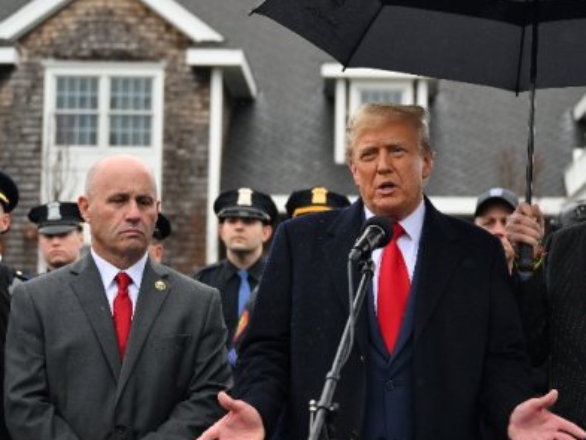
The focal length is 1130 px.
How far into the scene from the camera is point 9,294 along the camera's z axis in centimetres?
520

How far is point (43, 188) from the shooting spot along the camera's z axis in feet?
63.8

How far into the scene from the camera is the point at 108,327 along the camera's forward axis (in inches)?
181

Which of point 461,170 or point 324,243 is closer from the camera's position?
point 324,243

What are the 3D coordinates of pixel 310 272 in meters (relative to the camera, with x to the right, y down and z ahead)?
(0.07, 0.19, 4.21)

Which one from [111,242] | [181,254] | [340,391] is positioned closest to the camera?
[340,391]

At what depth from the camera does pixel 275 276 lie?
14.0 ft

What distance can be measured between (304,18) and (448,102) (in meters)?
17.7

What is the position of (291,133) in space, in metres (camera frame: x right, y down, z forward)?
(-0.03, -1.63, 21.26)

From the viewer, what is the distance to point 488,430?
415 cm

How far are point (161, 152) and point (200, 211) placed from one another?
131 centimetres

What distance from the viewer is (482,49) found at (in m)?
5.07

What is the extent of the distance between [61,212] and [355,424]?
201 inches

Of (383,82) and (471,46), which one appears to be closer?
(471,46)

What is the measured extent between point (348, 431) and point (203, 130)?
16235 mm

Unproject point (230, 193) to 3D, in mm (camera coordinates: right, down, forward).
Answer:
(-514, -221, 9318)

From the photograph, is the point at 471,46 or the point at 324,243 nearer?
the point at 324,243

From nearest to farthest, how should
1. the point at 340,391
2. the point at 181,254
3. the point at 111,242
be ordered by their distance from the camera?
the point at 340,391, the point at 111,242, the point at 181,254

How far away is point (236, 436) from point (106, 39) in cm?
1720

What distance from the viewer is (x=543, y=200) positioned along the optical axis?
19.9m

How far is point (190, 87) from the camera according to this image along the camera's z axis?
20.1m

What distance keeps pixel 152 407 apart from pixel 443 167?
16.5 meters

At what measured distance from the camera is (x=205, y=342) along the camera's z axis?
15.6 feet
